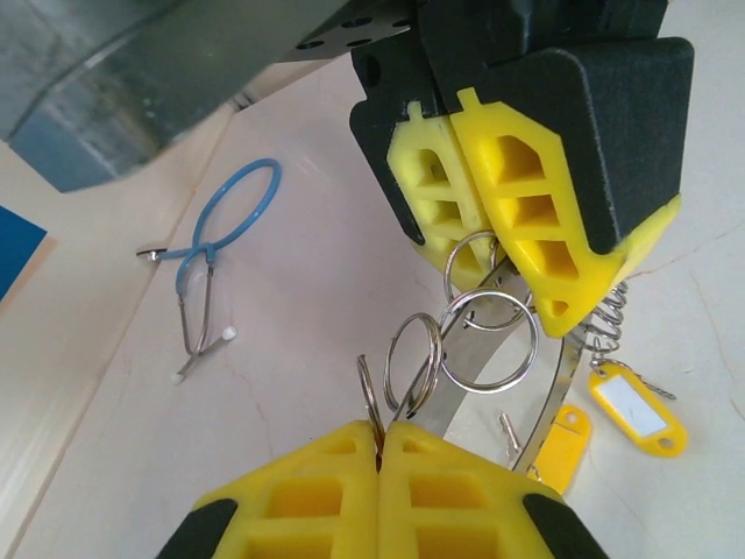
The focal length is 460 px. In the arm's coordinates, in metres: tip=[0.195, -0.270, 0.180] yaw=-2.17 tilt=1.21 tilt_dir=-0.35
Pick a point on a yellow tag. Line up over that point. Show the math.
Yellow tag: pixel (622, 395)
Spot straight below the gripper: (593, 556)
Gap right in the picture ≈ 0.035 m
Gap up in the picture ≈ 0.064 m
Picture right, in the arm's axes = (cos(yaw), sin(yaw)) = (cos(-2.17), sin(-2.17)) = (-0.564, -0.826)
Picture up, in the arm's axes = (-sin(yaw), cos(yaw)) = (0.826, -0.564)
Move = gap right × picture right + gap up × picture up = 0.035 × (-0.564, -0.826) + 0.064 × (0.826, -0.564) = (0.033, -0.065) m
Target = tip + move = (0.195, -0.270) + (0.033, -0.065) = (0.228, -0.335) m
Length of the move = √(0.033² + (-0.065)²) = 0.073 m
Lined up before moving (within 0.02 m)? 0.073 ≥ 0.02, so no
